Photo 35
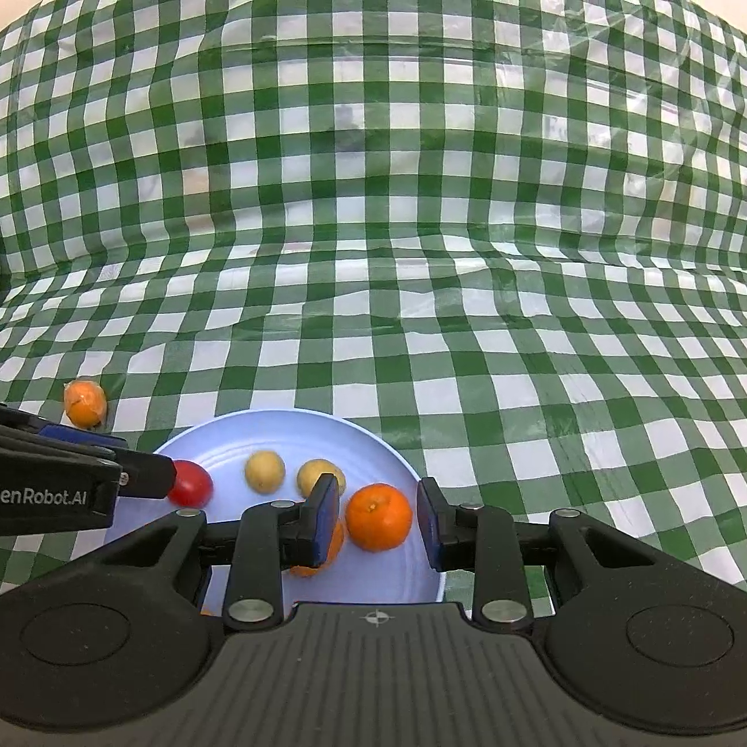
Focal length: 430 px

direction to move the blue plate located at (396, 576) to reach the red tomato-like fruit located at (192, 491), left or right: left
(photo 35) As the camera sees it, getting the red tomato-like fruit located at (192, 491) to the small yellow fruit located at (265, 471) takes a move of 4.4 cm to the right, 1.3 cm up and 1.3 cm forward.
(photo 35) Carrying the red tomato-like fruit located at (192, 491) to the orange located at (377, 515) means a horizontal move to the right in the frame.
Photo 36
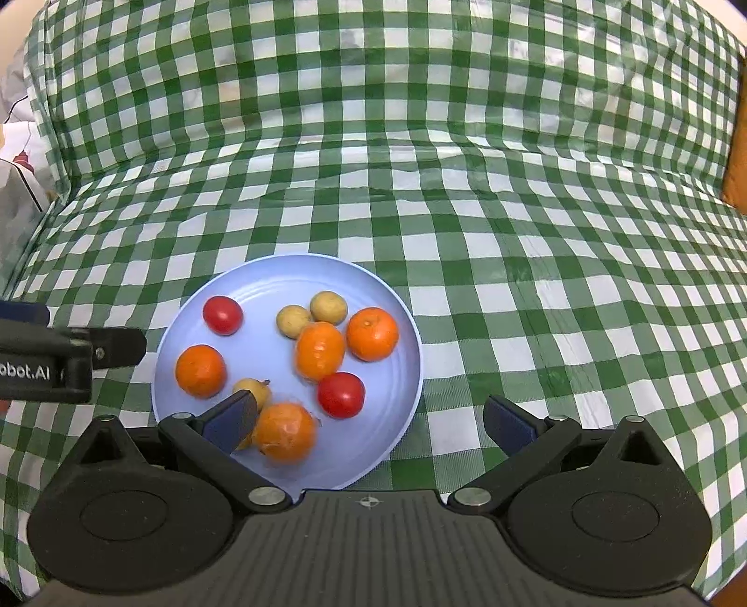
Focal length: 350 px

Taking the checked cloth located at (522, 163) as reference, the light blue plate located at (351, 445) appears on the left side in the photo.
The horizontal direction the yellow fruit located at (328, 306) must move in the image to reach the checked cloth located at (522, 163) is right.
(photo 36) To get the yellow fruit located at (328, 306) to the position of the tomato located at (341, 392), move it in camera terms 1.3 cm to the right, 5.5 cm down and 4.5 cm back.
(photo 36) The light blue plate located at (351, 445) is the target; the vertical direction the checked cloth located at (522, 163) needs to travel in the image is down.
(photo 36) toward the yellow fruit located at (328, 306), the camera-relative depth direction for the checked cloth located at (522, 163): closer
